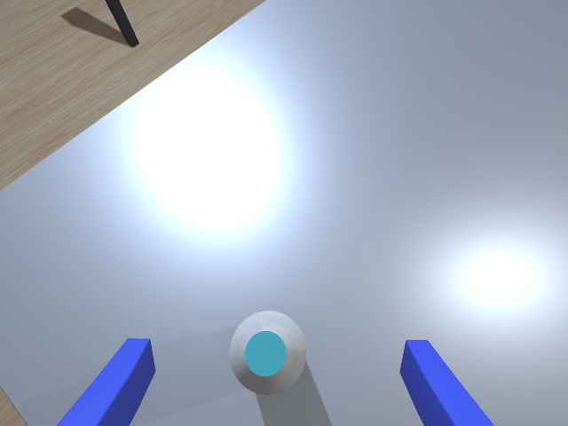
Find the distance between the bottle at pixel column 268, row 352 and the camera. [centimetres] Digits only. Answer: 22.2
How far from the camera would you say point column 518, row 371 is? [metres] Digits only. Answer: 0.374
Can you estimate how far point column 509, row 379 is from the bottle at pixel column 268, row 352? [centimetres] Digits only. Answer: 33.5
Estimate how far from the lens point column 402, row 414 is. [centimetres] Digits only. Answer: 35.5
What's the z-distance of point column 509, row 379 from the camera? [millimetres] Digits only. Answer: 370
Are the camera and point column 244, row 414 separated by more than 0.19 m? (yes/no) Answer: Yes.
